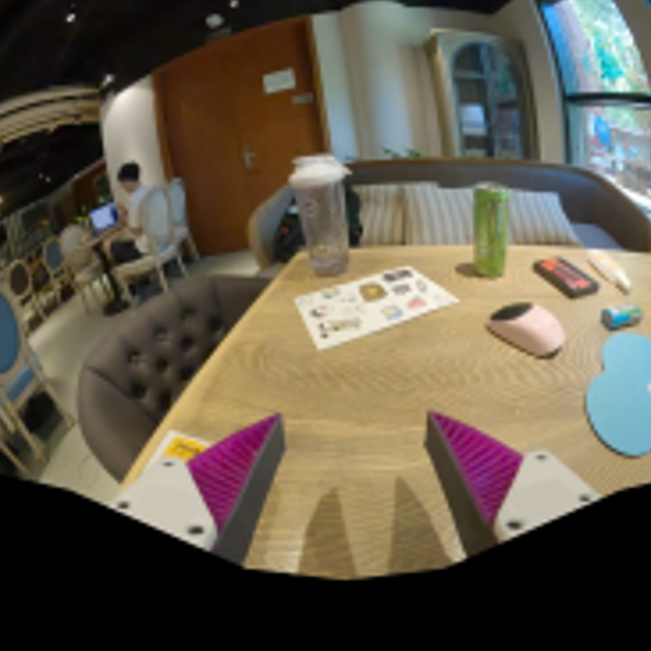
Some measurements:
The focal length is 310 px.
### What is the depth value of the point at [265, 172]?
Around 2864 millimetres

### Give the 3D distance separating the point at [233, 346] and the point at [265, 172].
Around 2949 millimetres

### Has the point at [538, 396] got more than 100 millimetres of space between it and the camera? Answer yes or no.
Yes

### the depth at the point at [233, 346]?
Around 422 millimetres

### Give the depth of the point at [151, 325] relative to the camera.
Around 655 millimetres

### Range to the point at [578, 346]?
Around 283 millimetres

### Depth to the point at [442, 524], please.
Around 179 millimetres

